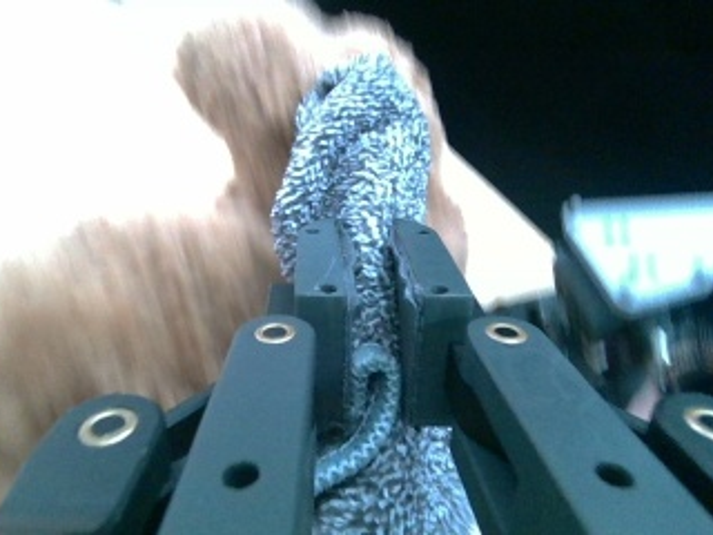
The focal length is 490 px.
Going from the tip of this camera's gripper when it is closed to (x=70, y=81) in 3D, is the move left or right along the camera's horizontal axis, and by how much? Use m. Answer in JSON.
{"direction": "left", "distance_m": 0.189}

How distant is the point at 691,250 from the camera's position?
0.20m

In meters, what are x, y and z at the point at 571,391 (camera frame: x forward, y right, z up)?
(0.065, 0.028, -0.016)

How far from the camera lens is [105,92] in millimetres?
321

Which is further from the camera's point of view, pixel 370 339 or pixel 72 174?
pixel 72 174

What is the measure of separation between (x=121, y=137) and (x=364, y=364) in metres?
0.28

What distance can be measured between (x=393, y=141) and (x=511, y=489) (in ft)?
0.31

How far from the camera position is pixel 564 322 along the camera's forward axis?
237mm

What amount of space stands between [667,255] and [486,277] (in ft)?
0.74

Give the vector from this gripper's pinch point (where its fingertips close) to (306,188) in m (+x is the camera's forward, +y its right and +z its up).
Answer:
(0.015, -0.012, 0.016)

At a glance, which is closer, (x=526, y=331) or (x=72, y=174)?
(x=526, y=331)

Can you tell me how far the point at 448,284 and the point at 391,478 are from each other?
0.04 m

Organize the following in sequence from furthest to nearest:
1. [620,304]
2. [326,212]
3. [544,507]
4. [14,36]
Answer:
[14,36]
[620,304]
[326,212]
[544,507]

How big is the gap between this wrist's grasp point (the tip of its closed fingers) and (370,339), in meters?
0.02

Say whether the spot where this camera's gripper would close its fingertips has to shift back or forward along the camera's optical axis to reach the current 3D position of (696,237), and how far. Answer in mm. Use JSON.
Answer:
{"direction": "forward", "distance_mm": 98}

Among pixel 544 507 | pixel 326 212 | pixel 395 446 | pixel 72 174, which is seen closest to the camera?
pixel 544 507

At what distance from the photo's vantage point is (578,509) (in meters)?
0.05

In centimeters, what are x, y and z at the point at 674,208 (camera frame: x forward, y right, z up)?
(21.5, 13.7, 2.6)

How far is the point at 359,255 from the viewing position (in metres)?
0.11

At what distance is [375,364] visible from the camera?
9.6 cm

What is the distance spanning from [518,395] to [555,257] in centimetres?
18.4

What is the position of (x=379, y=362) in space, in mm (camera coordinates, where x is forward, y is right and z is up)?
(97, 4, -19)

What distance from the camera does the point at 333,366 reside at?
3.38 inches

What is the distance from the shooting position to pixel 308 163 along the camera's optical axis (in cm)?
12.5

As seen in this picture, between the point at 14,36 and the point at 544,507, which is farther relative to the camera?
the point at 14,36

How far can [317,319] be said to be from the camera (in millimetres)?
84

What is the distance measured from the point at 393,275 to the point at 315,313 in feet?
0.09
